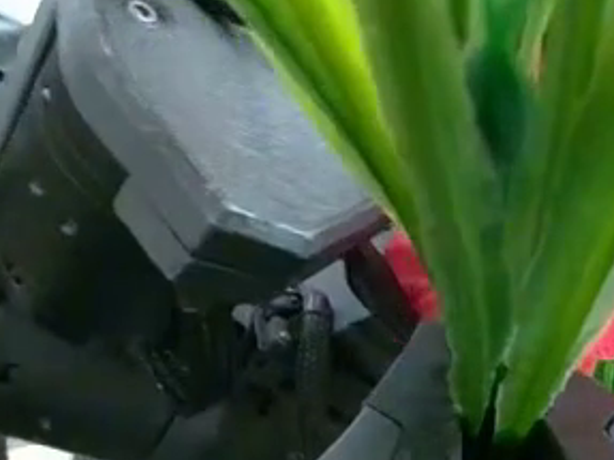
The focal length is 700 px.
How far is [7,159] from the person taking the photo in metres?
0.15

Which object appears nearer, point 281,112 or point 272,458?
point 281,112

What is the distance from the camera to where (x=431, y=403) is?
0.242 ft

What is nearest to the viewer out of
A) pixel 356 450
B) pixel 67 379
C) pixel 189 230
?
pixel 356 450

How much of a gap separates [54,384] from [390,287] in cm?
8.5

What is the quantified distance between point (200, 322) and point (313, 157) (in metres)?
0.06

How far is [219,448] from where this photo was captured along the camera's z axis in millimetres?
184

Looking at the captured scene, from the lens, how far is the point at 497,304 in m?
0.08

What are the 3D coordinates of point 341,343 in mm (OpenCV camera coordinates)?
(10, 31, 193)

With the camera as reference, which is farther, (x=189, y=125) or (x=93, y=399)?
(x=93, y=399)

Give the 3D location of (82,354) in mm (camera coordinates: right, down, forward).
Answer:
(-51, 29, 170)

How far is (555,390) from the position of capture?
0.07 meters

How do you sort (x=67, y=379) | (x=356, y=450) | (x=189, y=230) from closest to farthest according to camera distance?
(x=356, y=450) < (x=189, y=230) < (x=67, y=379)

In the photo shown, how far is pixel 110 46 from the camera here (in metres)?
0.12

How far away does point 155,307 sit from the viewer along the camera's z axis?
0.16 metres

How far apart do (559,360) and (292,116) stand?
76 millimetres

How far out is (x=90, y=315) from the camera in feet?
0.53

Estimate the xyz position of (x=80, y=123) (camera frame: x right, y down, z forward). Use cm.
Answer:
(-3.9, -1.9, 12.9)

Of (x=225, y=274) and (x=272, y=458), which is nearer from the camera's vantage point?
(x=225, y=274)

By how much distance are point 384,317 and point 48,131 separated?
0.10m

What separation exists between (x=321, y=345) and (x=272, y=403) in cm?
1.9

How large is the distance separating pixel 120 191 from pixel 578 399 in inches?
3.24

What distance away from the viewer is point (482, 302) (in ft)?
0.25
